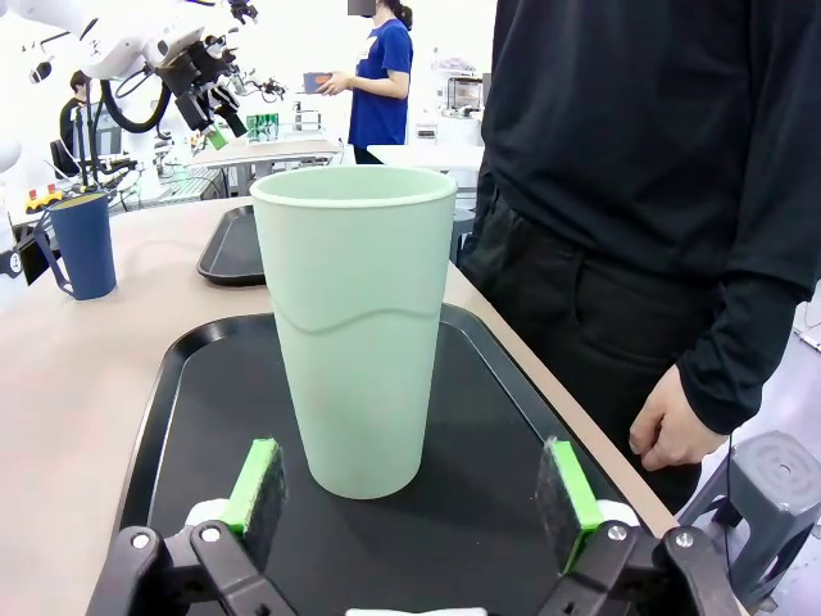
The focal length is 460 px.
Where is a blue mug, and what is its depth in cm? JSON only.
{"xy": [78, 218], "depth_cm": 41.4}
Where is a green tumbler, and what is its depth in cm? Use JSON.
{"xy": [354, 238], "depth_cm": 16.3}
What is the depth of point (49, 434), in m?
0.265
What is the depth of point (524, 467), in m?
0.259
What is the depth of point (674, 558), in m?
0.075
